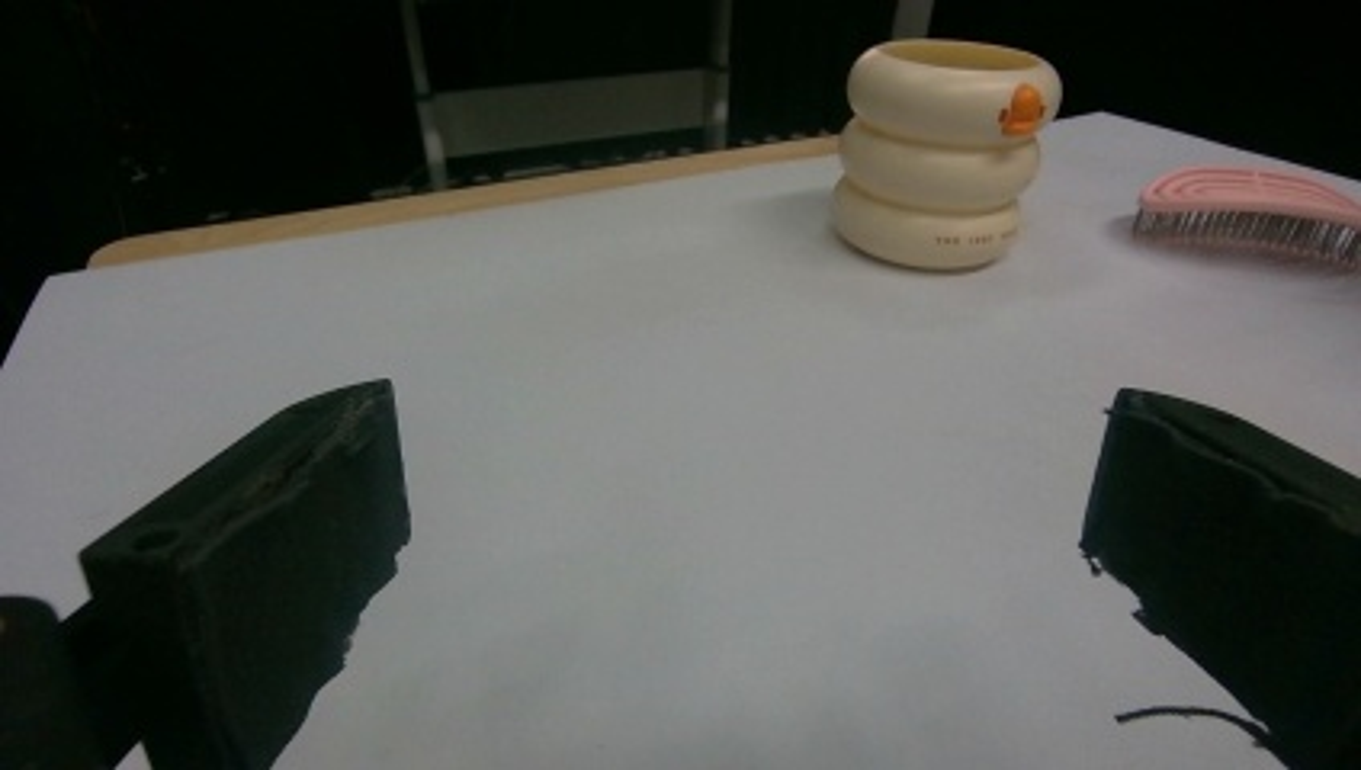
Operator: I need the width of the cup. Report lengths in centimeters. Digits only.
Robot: 10.0
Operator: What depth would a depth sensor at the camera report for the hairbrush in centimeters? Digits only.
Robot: 37.6
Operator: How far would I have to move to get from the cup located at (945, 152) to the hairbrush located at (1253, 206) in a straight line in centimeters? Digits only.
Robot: 19.0
